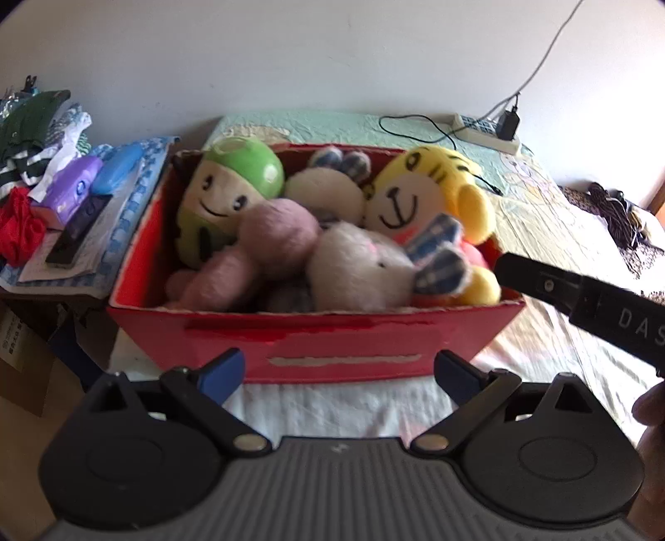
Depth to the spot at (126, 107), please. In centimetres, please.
53.1 centimetres, roughly.
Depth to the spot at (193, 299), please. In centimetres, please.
Maybe 19.7 centimetres.
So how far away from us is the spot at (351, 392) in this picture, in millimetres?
Its depth is about 269 millimetres.
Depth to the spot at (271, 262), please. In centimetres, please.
About 20.2 centimetres from the camera.
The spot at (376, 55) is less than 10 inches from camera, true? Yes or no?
no
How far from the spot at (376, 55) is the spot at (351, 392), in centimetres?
Straight line: 63.0 centimetres.
